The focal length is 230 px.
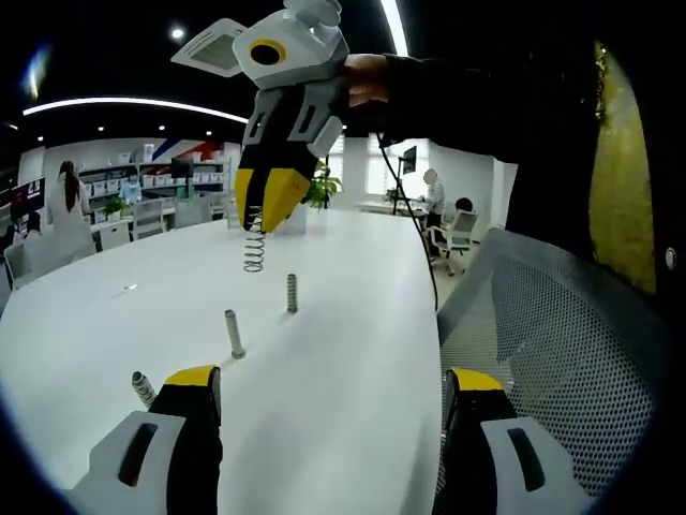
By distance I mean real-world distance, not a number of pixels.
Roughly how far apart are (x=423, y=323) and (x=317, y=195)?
691 mm

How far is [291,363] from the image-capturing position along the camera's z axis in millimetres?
230

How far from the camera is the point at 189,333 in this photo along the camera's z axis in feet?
0.819

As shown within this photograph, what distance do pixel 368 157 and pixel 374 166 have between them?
1.081 feet

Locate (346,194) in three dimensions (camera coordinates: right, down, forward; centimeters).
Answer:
(18.7, -180.8, 552.0)

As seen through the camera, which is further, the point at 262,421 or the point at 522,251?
the point at 522,251

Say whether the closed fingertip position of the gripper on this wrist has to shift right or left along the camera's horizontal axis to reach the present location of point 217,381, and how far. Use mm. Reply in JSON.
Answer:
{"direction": "left", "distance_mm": 65}

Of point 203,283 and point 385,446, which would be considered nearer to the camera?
point 385,446

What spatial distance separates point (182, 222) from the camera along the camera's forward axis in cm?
244.6

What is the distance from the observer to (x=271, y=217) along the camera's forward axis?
15.1 cm

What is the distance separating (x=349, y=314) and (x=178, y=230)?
1.109 m

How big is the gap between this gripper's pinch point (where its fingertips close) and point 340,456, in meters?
0.085

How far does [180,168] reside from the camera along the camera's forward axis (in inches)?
118.09

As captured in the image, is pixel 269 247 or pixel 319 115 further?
pixel 269 247

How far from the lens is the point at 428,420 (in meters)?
0.158

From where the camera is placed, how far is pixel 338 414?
169 millimetres

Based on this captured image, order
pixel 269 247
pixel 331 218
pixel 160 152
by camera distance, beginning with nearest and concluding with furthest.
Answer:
pixel 269 247
pixel 331 218
pixel 160 152

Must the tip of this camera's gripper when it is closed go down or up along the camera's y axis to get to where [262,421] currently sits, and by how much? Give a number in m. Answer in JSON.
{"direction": "down", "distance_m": 0.072}

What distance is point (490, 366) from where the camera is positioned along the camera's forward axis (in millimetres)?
194

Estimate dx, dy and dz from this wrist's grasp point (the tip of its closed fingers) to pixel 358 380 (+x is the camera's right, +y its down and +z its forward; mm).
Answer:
(16, 57, 96)

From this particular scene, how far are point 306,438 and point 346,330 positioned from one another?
166 mm

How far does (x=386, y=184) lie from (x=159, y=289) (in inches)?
210.59

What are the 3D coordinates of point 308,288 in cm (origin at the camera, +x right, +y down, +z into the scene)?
(-5.8, 4.0, 42.0)

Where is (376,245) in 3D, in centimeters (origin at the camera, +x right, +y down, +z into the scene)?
(13.2, -7.6, 79.3)

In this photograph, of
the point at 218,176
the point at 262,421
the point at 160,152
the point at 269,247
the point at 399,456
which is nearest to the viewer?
the point at 399,456

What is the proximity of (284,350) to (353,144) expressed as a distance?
604.3cm

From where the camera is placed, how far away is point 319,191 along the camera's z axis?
2.829ft
